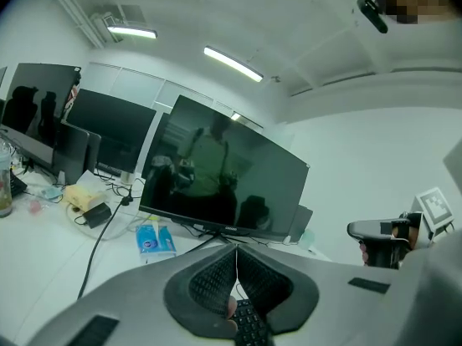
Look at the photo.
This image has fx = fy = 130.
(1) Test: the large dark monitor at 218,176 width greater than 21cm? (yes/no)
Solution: Yes.
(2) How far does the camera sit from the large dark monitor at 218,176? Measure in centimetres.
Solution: 39.7cm.
